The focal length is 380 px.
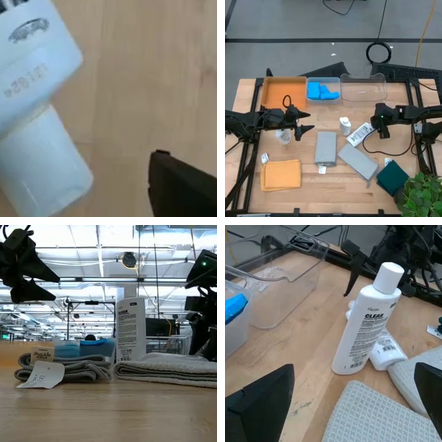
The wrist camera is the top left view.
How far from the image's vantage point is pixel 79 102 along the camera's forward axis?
0.462 feet

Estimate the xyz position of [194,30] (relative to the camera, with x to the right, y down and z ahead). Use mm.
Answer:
(35, -33, 170)

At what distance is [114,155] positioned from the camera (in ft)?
0.480

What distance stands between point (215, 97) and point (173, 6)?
43 millimetres

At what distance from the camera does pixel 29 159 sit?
10.5cm

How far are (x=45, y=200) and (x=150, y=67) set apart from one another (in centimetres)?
7.5

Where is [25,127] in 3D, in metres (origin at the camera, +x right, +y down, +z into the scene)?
(-0.023, 0.005, 0.103)

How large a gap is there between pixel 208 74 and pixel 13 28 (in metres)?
0.104

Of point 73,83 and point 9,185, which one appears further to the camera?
point 73,83

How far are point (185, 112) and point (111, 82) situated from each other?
0.036 m

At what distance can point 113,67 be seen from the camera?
0.490 feet

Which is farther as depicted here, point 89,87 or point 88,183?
point 89,87

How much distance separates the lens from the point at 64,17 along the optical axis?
14.1 centimetres

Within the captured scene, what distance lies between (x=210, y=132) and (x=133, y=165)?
4.0 centimetres

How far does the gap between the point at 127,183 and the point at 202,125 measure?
0.043 m

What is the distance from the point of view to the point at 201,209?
83 mm

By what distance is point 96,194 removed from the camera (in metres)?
0.141

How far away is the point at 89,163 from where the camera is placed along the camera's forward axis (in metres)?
0.141

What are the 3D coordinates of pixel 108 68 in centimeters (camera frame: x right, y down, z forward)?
(-0.1, -1.5, 14.8)

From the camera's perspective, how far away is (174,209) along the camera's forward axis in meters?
0.093
